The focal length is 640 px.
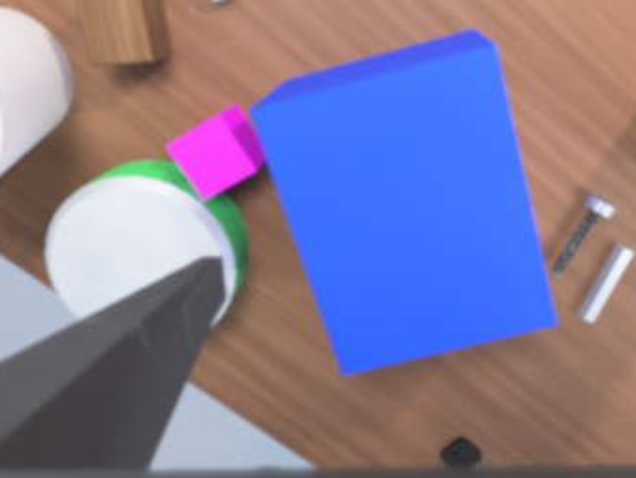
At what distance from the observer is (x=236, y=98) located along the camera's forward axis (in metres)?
0.304

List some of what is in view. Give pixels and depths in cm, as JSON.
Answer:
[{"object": "bolt", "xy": [584, 228], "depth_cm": 29.5}, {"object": "box", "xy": [407, 202], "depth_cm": 23.4}, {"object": "block", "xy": [219, 151], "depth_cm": 28.5}]

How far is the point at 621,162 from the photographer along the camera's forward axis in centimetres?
29.0

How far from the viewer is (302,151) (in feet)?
0.763

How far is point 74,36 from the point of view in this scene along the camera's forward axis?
303 mm

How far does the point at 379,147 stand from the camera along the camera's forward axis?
0.228 metres

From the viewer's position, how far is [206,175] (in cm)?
29.1

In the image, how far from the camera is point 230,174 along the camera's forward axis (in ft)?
0.947
